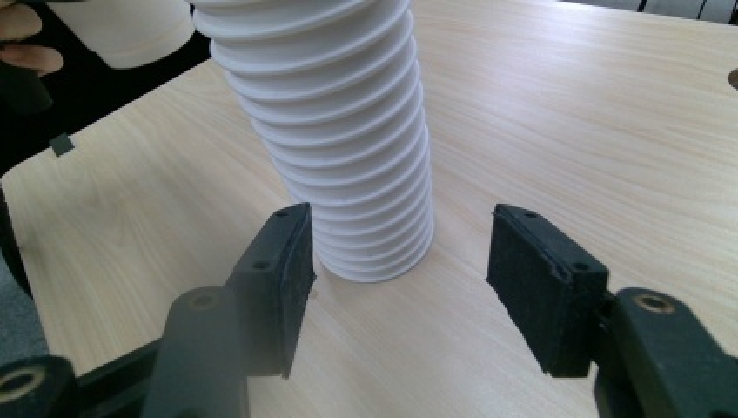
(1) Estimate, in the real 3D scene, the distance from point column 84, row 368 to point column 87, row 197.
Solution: Approximately 19.1 centimeters.
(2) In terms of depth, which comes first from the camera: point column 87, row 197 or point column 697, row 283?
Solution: Point column 697, row 283 is nearer.
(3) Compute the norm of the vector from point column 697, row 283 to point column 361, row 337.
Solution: Straight line: 19.2 centimeters.
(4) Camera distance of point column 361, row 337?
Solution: It's roughly 22.5 centimeters from the lens.
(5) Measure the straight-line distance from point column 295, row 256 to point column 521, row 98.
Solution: They're about 32.3 centimeters apart.
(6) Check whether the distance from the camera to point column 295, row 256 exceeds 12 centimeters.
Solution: Nope
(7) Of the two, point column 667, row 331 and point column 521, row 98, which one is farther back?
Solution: Point column 521, row 98 is farther.
